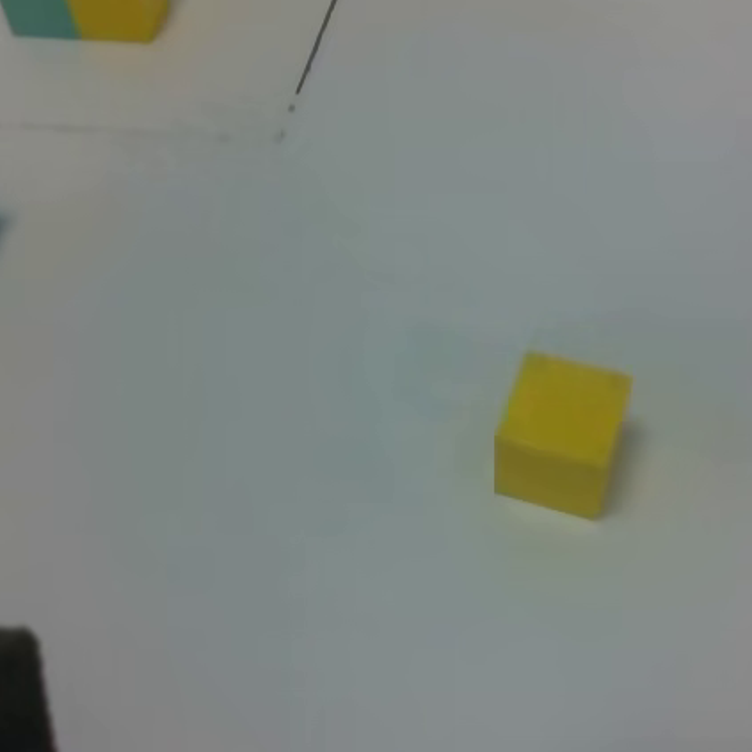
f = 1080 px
Question: Before I pick it up, is the yellow cube near x=559, y=432 wider than 0.016 m?
Answer: yes

Question: For the log: distance between the yellow cube near x=559, y=432 and the yellow block near x=120, y=2? Answer in meters. A rough figure will do.
Answer: 0.35

Question: Pick the farther one: the yellow cube near x=559, y=432 or the teal block near x=29, y=9.
Answer: teal block

